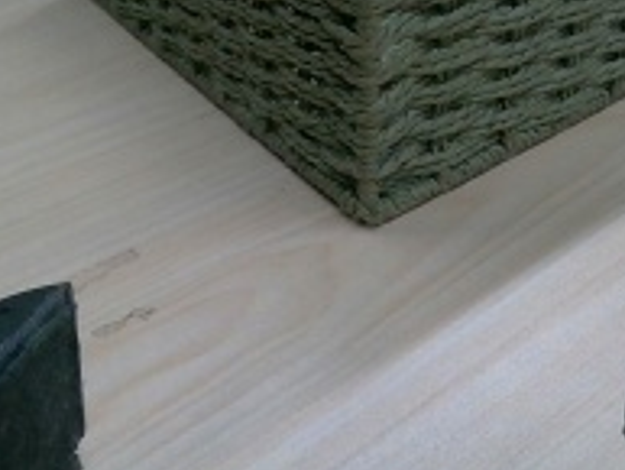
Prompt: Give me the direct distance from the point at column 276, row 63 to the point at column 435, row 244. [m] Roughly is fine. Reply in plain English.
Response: Approximately 0.08 m.

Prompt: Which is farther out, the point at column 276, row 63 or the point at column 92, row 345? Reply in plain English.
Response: The farther one is the point at column 276, row 63.

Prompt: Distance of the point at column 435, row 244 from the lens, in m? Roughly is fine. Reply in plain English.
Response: Estimated at 0.22 m.

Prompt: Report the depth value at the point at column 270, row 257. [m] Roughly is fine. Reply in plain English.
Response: Roughly 0.22 m.

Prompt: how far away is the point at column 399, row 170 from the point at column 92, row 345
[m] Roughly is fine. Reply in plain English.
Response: I'd say 0.11 m.

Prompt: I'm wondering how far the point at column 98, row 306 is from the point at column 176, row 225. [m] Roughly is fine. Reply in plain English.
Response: ~0.04 m

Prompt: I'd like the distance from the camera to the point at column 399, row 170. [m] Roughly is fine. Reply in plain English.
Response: Looks like 0.22 m.

